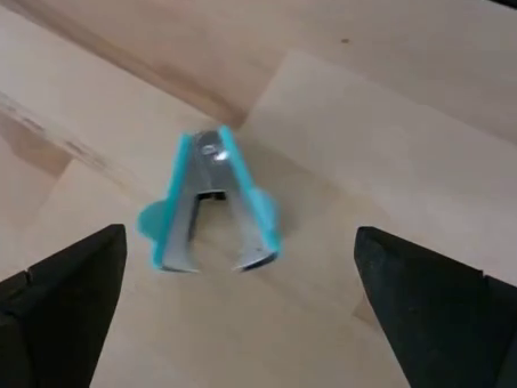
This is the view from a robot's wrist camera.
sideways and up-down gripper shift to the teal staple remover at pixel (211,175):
left 1.0 centimeters, then up 1.3 centimeters
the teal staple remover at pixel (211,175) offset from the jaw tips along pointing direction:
3.3 centimeters
